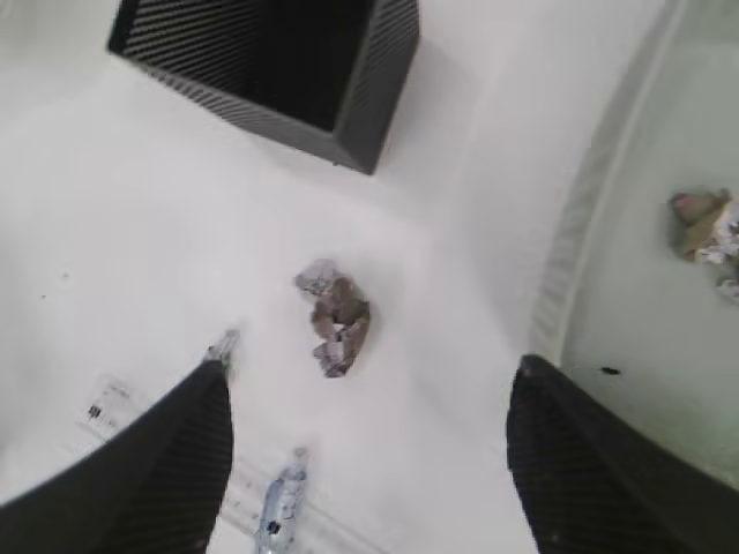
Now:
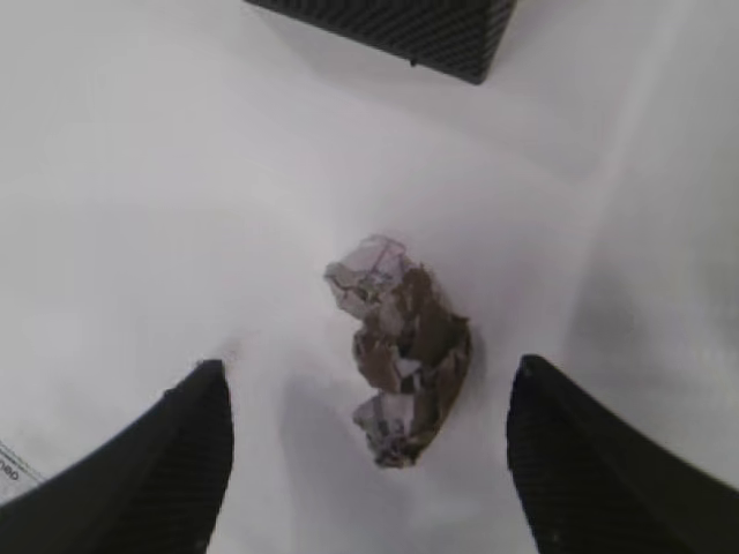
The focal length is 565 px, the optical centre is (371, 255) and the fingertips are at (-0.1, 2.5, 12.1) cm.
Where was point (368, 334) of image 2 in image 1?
[317, 312]
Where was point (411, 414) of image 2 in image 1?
[341, 351]
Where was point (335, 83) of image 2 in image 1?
[293, 175]
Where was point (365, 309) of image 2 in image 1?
[315, 300]
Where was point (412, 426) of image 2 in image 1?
[343, 357]
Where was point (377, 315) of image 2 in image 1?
[321, 302]
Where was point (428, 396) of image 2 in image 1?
[349, 341]
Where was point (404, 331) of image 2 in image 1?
[335, 310]
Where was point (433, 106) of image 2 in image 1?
[347, 188]
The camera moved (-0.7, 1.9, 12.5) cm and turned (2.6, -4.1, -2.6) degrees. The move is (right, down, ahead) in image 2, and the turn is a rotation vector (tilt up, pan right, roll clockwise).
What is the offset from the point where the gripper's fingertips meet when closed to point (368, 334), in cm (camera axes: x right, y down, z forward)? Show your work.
Same point in image 1: (317, 312)
Lens distortion: small
With the camera's turn undone = (317, 312) rotated by (-2.6, 4.1, 2.6) degrees = (354, 336)
Parallax in x = 354 - 368 = -14 px
Pixels from centre = 354 - 371 = -17 px
Depth = (focal length * move right - pixels from centre * move ahead) / parallax = (565 * (-0.7) - (-17) * 12.5) / (-14) = (-395.5 - (-212.5)) / (-14) = -183 / (-14) = 13.1 cm
Right of the camera = (x - centre x) * depth / focal length = (368 - 371) * 13.1 / 565 = -0.1 cm
Down from the camera = (y - centre y) * depth / focal length = (334 - 255) * 13.1 / 565 = 1.8 cm
From the fingertips = (right, down, depth) - fingertips = (-0.1, 1.8, 13.1) - (-0.1, 2.5, 12.1) = (0.0, -0.7, 1.0) cm
Is that point where the fingertips would close? maybe
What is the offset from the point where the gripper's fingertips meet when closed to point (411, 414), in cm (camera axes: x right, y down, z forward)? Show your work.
Same point in image 1: (341, 351)
Lens distortion: small
With the camera's turn undone = (341, 351) rotated by (-2.6, 4.1, 2.6) degrees = (376, 377)
Parallax in y = 377 - 414 = -37 px
Pixels from centre = 377 - 255 = 122 px
Depth = (focal length * move down - pixels from centre * move ahead) / parallax = (565 * 1.9 - 122 * 12.5) / (-37) = (1073.5 - 1525) / (-37) = -451.5 / (-37) = 12.2 cm
Right of the camera = (x - centre x) * depth / focal length = (411 - 371) * 12.2 / 565 = 0.9 cm
Down from the camera = (y - centre y) * depth / focal length = (414 - 255) * 12.2 / 565 = 3.4 cm
From the fingertips = (right, down, depth) - fingertips = (0.9, 3.4, 12.2) - (-0.1, 2.5, 12.1) = (1.0, 0.9, 0.1) cm
Is that point where the fingertips would close? yes
